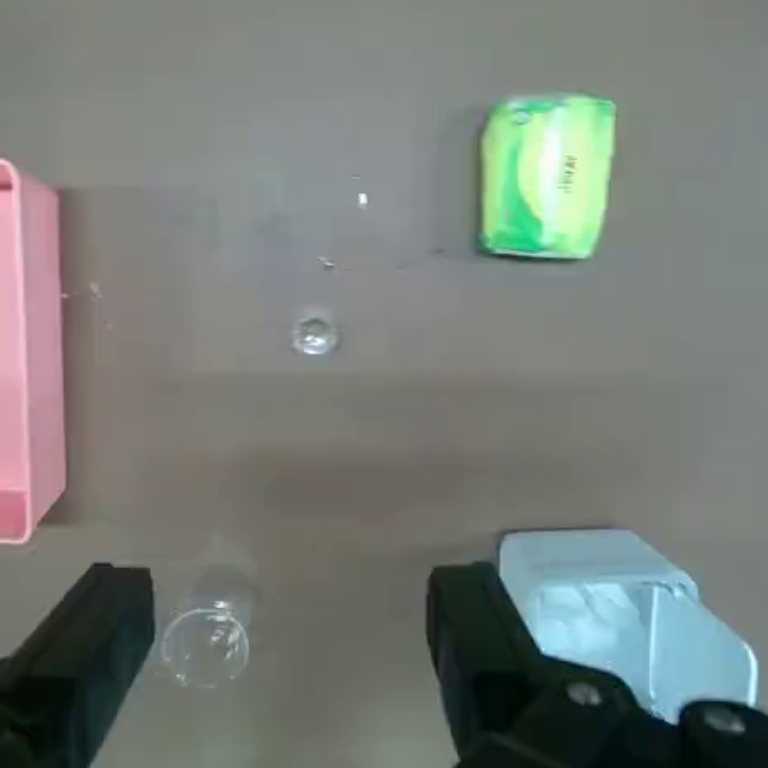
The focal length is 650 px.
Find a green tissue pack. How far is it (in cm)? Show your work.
Position in the image: (548, 142)
Opposite edges: (542, 255), (550, 95)
Apparent size = sqrt((550 - 542)^2 + (255 - 95)^2) = 160 px
Actual size: about 13.5 cm
Distance = focal length * actual size / apparent size = 650 * 13.5 / 160 = 54.8 cm
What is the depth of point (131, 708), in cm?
69.5
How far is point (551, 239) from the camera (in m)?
0.56
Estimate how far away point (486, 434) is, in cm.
64.8
